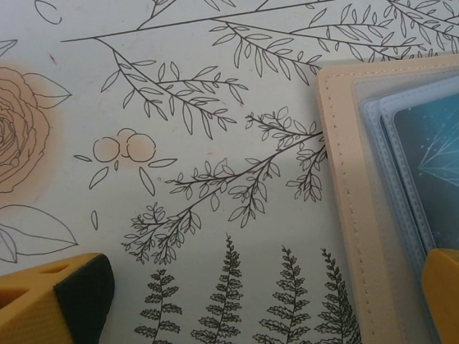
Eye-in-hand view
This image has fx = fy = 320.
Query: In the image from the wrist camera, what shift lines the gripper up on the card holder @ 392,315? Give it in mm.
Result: 40 millimeters to the right, 18 millimeters down
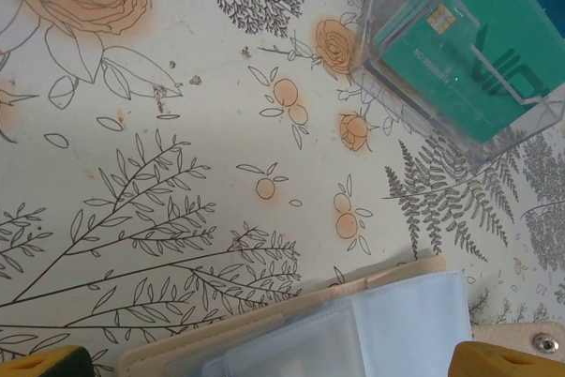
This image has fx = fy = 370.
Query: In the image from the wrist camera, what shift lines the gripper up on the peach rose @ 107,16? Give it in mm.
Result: 51 millimeters to the left, 82 millimeters up
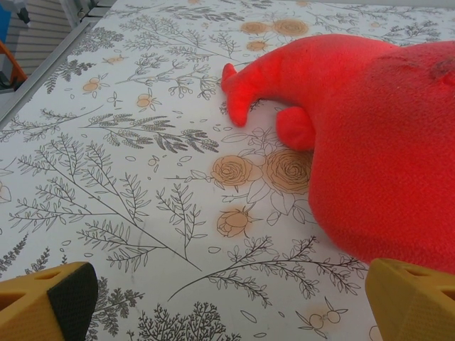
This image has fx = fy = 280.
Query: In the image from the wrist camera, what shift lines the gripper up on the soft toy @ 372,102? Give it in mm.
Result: 61 millimeters to the right, 47 millimeters up
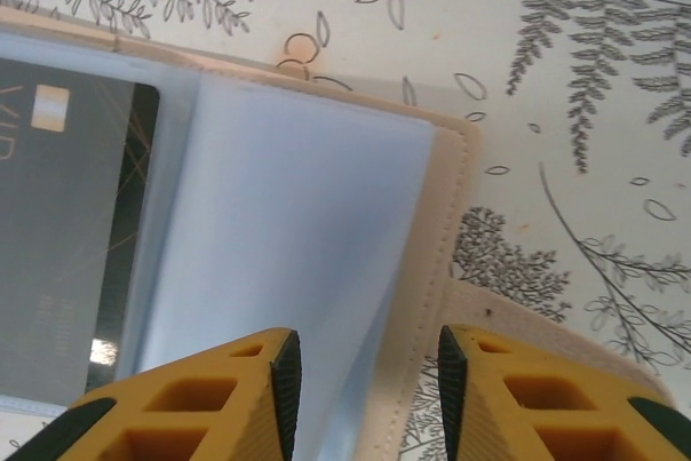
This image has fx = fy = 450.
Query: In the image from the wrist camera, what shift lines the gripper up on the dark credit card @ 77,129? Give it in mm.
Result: 74 millimeters to the left, 35 millimeters up
